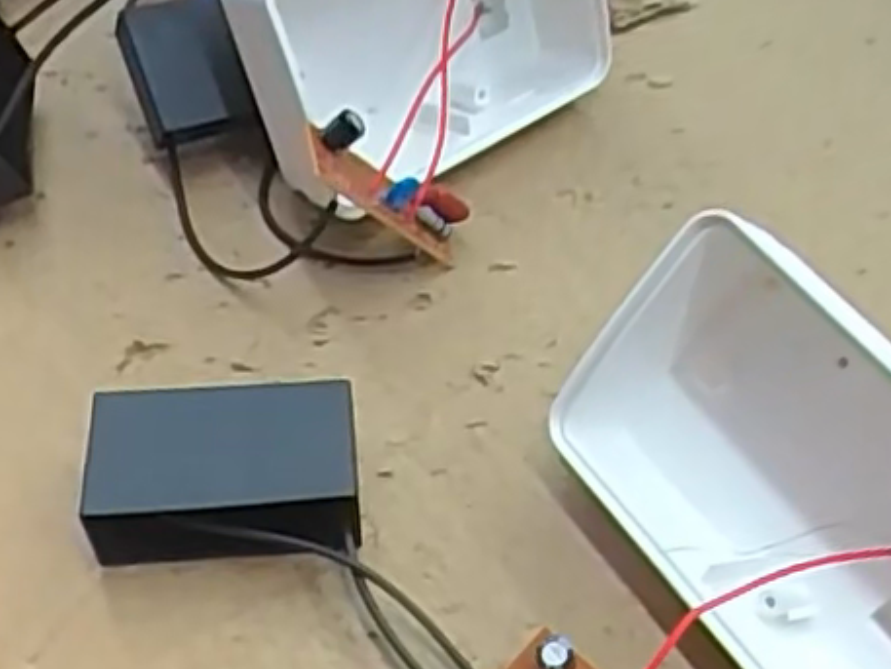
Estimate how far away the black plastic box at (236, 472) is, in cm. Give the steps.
Edges: (81, 482), (358, 464)
Real span: about 5.2 cm
Apparent span = sqrt((358 - 81)^2 + (482 - 464)^2) = 278 px
Focal length: about 1160 px
Distance from the camera = focal length * real span / apparent span = 1160 * 5.2 / 278 = 21.7 cm
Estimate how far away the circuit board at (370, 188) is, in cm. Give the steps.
Edges: (309, 146), (450, 250)
Real span: about 3.8 cm
Apparent span = sqrt((450 - 309)^2 + (250 - 146)^2) = 175 px
Distance from the camera = focal length * real span / apparent span = 1160 * 3.8 / 175 = 25.2 cm
